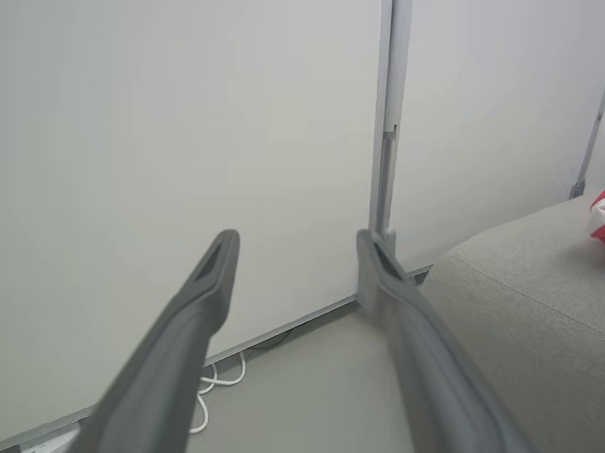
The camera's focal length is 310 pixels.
Has the spot at pixel [226, 134] got more than 1000 mm of space between it and the camera? Reply YES or NO.

NO.

Which is closer: the spot at pixel [242, 294], the spot at pixel [138, 111]?

spot at pixel [138, 111]

How much distance separates the camera from the spot at pixel [293, 136]? (Unit: millimeters) No need to be exact. Leave out the unit.

556

When you look at this picture and think about how far things are from the camera, which would you say is nearer, the spot at pixel [437, 48] or the spot at pixel [285, 128]?

spot at pixel [285, 128]

